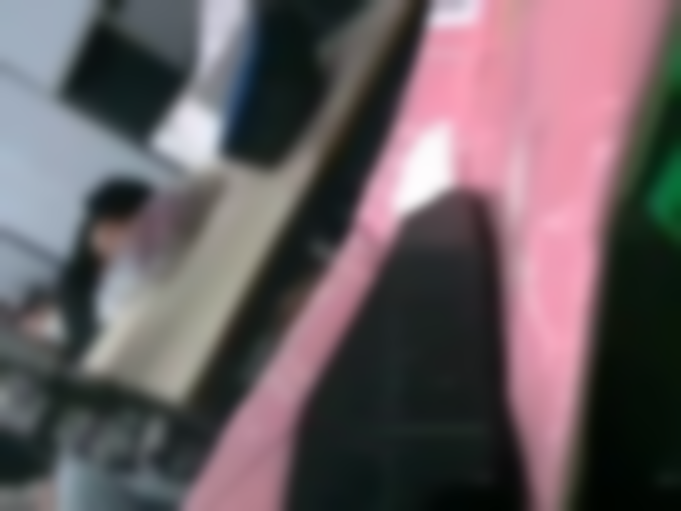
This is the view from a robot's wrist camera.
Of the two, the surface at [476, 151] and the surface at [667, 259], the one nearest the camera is the surface at [667, 259].
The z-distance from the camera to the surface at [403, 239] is 78 mm.
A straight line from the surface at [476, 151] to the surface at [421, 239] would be 32 mm long.
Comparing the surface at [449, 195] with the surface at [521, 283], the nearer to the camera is the surface at [521, 283].
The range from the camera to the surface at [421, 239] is 78 mm.
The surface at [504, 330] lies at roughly 67 mm from the camera.
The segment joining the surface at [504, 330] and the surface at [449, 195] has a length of 24 mm.
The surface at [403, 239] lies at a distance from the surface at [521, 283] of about 14 mm.
